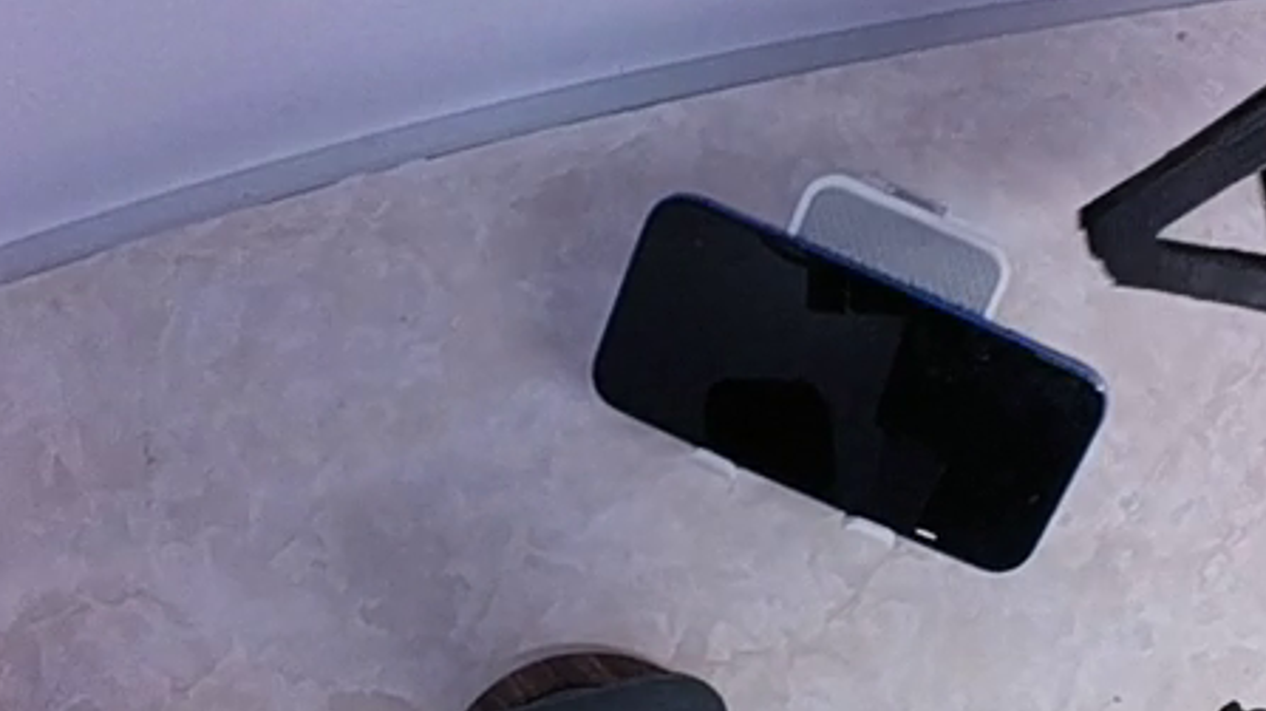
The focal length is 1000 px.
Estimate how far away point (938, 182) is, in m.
0.413
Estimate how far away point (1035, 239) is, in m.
0.404
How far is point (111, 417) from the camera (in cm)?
29.8
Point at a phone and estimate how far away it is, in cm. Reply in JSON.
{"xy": [754, 347], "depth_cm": 29.2}
